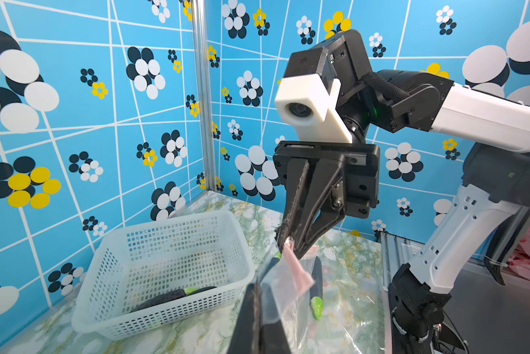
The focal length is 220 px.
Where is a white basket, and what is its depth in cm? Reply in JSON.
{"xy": [152, 258], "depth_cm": 63.8}
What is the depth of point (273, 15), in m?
0.699
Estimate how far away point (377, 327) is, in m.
0.499
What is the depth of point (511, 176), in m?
0.314
